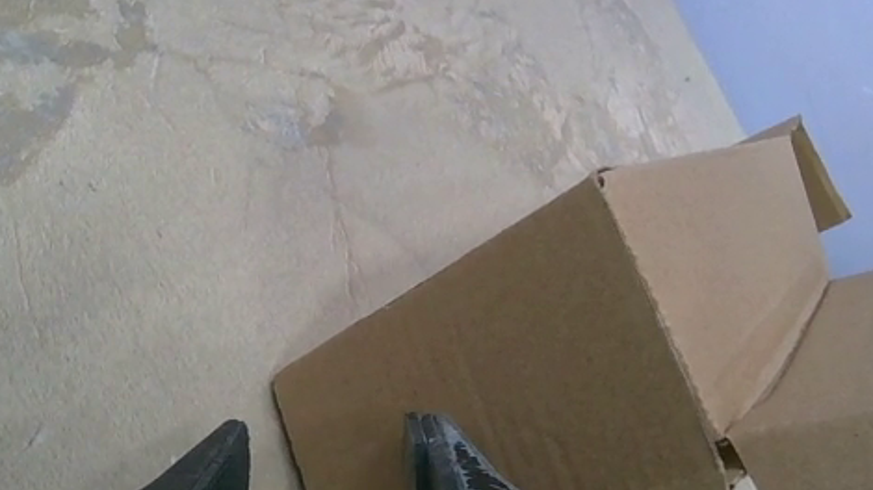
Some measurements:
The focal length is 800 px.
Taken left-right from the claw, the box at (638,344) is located 2 in to the right.
